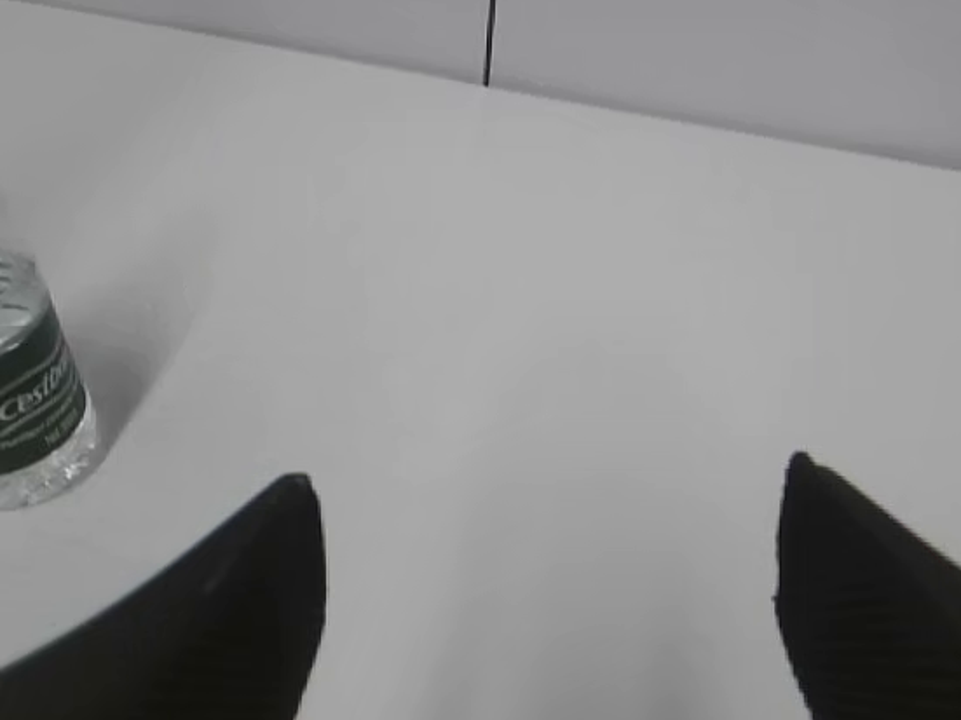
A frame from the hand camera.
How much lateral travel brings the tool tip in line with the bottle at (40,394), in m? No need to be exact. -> Left by 0.17 m.
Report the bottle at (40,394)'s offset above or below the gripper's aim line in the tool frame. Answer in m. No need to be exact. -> Down by 0.07 m.
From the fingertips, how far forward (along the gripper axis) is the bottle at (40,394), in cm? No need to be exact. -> 17 cm.
